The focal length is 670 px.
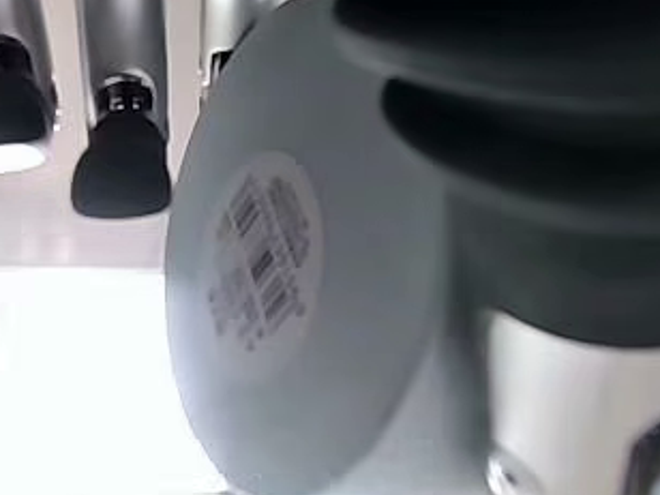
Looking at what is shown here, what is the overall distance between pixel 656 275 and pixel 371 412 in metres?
0.04

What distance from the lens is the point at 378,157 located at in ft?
0.28

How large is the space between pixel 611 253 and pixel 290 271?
0.04 meters

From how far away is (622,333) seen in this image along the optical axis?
7.1cm

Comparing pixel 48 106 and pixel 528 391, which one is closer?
pixel 528 391

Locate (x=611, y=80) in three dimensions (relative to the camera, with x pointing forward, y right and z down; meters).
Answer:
(0.057, 0.022, -0.013)

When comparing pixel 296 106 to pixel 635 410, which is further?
pixel 296 106

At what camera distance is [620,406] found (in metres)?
0.08

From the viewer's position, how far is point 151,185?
13.1cm

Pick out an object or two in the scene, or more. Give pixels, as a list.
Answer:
- mug (292, 307)
- barcode sticker (268, 247)

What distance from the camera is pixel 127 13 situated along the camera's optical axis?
0.12 metres

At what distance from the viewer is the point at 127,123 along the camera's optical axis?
0.13 m

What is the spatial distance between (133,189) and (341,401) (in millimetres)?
66

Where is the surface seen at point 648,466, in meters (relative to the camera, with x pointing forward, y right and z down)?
(0.083, 0.036, 0.025)

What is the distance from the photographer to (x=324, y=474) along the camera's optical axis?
88 mm

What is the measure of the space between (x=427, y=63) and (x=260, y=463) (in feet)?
0.20

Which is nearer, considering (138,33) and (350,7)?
(350,7)

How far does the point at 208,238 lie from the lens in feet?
0.37
